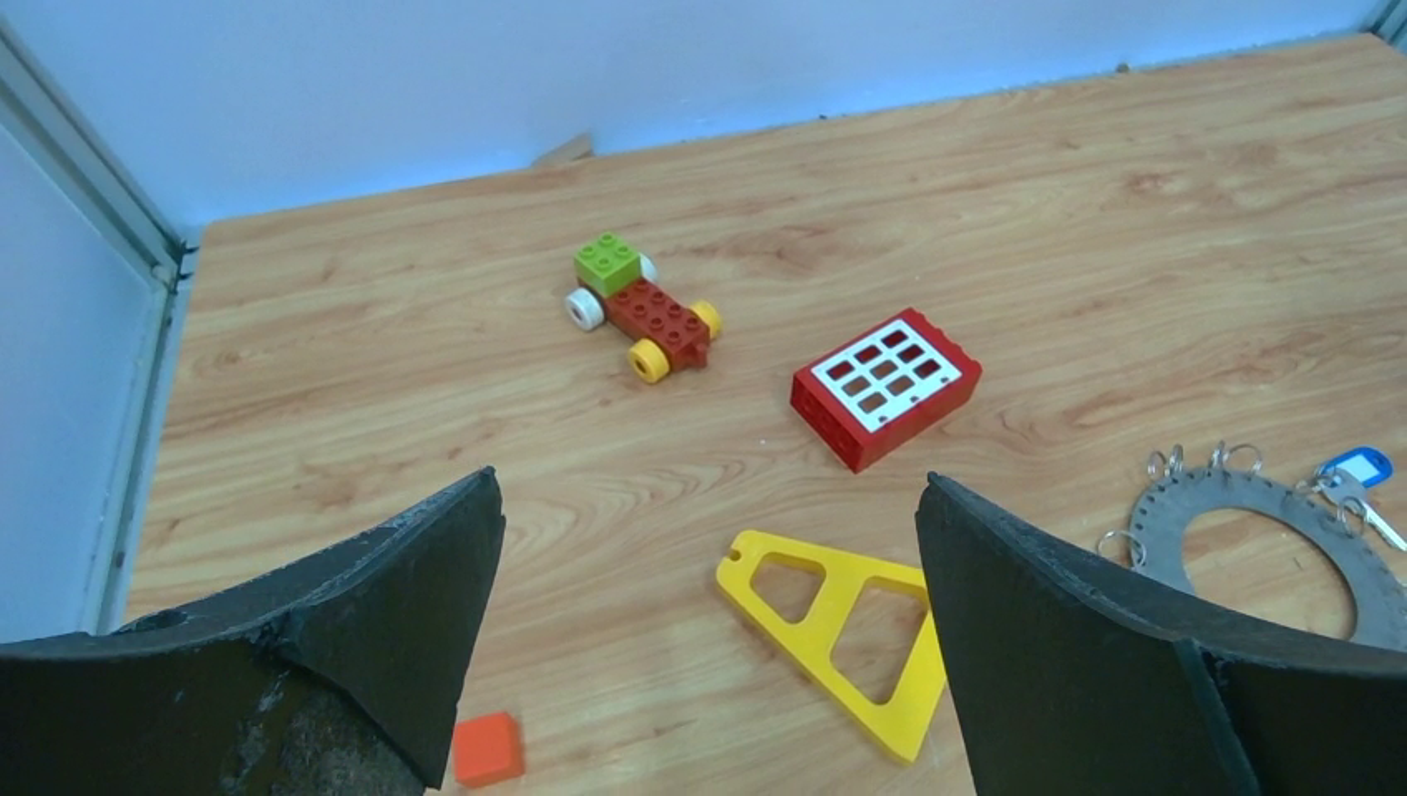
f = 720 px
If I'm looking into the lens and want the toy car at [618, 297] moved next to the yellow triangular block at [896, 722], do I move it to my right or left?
Left.
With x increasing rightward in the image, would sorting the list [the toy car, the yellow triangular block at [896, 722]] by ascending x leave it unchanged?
Yes.
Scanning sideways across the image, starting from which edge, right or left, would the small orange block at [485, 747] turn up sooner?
Left.
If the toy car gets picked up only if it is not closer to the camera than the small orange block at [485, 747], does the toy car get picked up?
Yes.
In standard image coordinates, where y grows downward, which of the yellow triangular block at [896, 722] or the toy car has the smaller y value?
The toy car.
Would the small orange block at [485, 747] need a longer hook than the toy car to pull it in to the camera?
No.
